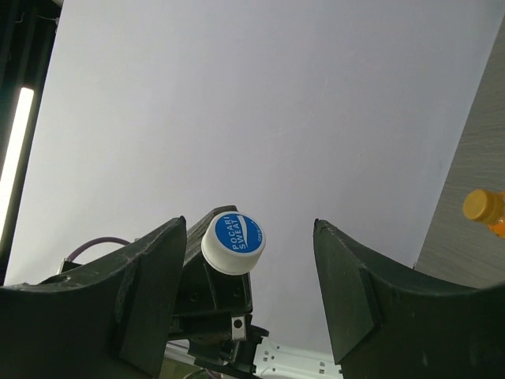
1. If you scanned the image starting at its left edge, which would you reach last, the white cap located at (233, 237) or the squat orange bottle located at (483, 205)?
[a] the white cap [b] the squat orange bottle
[b] the squat orange bottle
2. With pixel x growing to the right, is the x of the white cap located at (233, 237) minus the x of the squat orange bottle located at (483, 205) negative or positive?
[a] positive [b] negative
[b] negative
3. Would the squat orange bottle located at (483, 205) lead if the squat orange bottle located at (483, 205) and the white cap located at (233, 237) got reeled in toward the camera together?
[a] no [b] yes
[a] no
